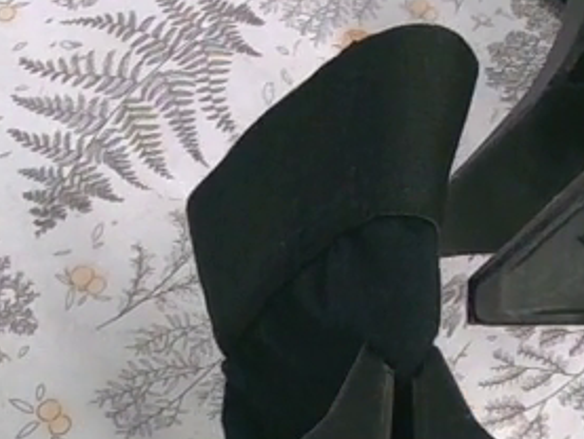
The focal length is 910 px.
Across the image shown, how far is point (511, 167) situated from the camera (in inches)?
12.18

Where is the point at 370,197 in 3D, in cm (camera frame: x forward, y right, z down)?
(15.0, 1.3, -0.4)

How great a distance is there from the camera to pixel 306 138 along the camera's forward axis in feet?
0.552

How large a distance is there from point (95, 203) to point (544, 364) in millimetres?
228

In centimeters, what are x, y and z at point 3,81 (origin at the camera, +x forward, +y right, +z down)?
(45.4, -13.4, -6.5)

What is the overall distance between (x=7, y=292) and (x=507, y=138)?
0.235 m

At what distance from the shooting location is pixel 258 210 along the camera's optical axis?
175 millimetres

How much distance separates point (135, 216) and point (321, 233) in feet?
0.956

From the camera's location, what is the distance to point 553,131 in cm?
30.8

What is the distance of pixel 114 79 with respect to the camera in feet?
1.509

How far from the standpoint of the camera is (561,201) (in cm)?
23.2

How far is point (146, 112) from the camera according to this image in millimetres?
456

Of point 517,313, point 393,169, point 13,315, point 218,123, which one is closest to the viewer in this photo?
point 393,169

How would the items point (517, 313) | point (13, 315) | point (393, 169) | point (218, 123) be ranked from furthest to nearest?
1. point (218, 123)
2. point (13, 315)
3. point (517, 313)
4. point (393, 169)

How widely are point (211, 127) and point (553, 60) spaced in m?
0.194

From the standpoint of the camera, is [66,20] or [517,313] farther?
[66,20]

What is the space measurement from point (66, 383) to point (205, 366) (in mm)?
59

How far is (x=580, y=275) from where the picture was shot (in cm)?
23.3

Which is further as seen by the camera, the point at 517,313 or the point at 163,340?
the point at 163,340

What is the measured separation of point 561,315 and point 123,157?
265mm

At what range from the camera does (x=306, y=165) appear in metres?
0.166

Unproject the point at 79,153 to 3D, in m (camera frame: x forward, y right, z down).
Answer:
(0.445, -0.098, -0.031)
